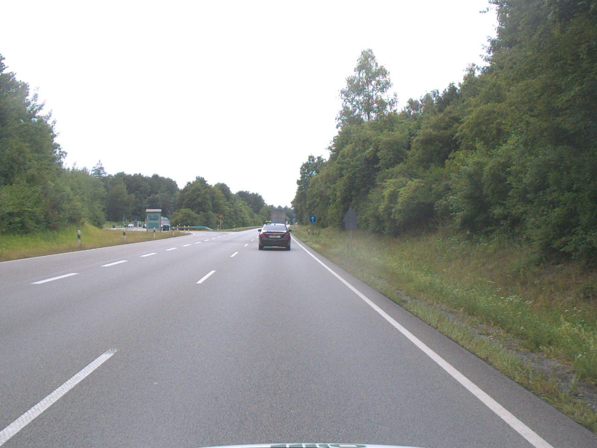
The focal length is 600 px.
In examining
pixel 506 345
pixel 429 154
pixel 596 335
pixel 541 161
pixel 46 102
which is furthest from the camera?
pixel 46 102

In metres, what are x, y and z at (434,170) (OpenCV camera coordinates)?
(6.67, -2.50, 29.55)

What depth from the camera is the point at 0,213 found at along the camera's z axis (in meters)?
33.4

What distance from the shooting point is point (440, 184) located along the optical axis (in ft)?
93.0

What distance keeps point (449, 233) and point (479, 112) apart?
4962mm

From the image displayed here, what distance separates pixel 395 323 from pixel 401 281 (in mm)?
7457

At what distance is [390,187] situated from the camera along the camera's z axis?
32.8m

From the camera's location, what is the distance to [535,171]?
16.8 meters

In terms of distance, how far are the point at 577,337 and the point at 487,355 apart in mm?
1666

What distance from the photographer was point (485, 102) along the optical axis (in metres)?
23.9

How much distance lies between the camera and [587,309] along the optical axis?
36.2ft

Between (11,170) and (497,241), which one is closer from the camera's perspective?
(497,241)

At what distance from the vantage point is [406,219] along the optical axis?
101 ft

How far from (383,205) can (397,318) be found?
969 inches

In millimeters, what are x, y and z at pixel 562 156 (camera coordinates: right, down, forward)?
(6567, -1604, 15144)

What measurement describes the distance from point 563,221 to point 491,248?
169 inches

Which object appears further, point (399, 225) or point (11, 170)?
point (11, 170)

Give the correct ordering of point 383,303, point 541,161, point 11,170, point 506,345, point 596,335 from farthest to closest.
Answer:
point 11,170
point 541,161
point 383,303
point 596,335
point 506,345

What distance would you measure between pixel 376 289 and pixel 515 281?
3.54 metres

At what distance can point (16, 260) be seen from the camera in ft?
75.3

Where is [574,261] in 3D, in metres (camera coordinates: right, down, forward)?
(6.43, 0.84, 14.16)

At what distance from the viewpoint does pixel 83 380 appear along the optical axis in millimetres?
5772

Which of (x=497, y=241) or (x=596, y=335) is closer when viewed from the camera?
(x=596, y=335)
